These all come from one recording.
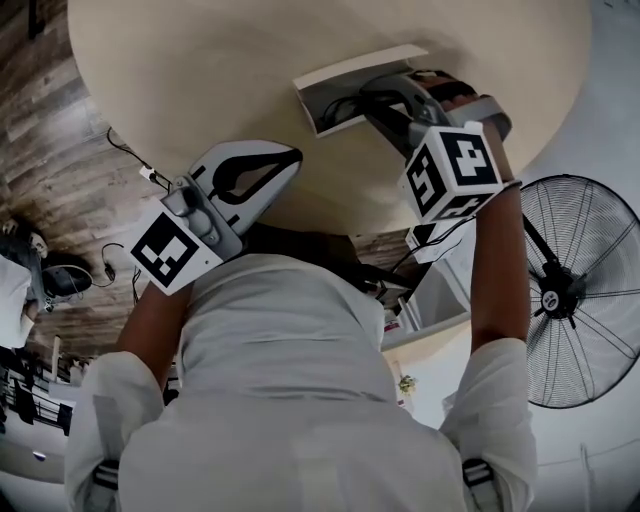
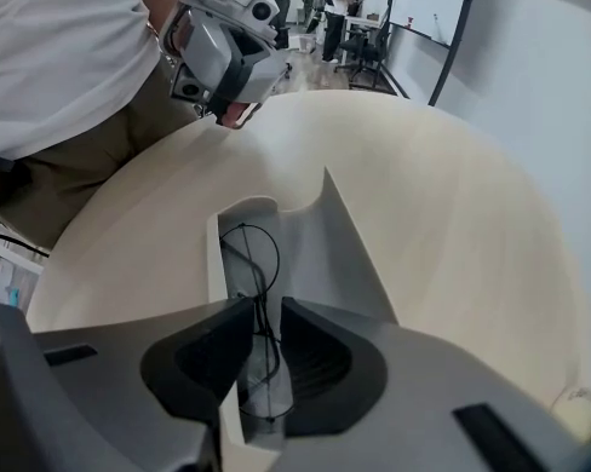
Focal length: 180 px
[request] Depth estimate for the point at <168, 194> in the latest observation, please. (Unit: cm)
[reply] 16.9
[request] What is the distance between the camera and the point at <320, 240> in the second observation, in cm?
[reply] 16.1
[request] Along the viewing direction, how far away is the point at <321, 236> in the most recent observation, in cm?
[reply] 16.2
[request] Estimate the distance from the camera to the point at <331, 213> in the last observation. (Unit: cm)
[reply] 16.9
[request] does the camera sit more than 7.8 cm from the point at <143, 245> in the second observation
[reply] Yes.
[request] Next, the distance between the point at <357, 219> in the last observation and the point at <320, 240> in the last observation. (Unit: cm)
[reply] 4.0
